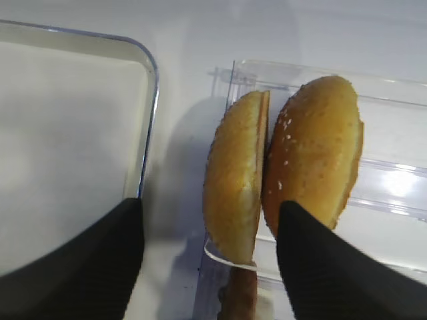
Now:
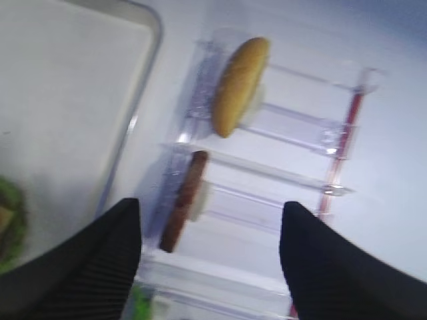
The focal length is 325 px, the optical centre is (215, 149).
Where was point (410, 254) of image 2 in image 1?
out of view
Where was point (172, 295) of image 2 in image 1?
out of view
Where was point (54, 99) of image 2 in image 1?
[29, 180]
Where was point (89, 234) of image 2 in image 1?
on the gripper
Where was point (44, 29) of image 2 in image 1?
[2, 86]
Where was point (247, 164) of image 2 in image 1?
hidden
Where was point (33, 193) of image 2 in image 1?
hidden
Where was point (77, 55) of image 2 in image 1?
[47, 117]
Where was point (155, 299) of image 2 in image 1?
out of view
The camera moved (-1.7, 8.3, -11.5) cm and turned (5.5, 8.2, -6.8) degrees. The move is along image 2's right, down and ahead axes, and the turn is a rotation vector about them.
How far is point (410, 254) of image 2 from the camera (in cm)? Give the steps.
Same point in image 1: out of view, so can't triangulate
Depth: about 35.3 cm
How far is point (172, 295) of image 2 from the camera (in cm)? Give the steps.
Same point in image 1: out of view, so can't triangulate
Depth: about 34.2 cm
